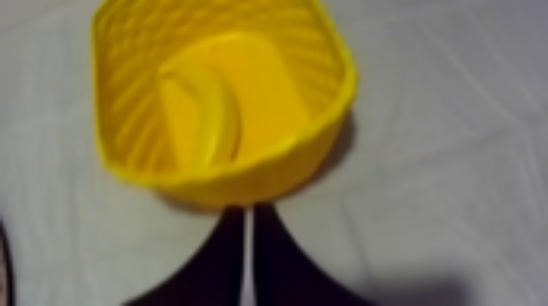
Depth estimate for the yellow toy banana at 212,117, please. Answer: 35.5 centimetres
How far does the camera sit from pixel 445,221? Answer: 31.0 centimetres
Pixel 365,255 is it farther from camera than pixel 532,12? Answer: no
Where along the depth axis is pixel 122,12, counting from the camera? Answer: 33.5 centimetres
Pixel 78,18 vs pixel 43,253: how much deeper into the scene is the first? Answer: 13.9 centimetres
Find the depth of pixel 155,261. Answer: 31.8 centimetres
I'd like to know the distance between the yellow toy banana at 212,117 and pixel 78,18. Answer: 27.2 centimetres
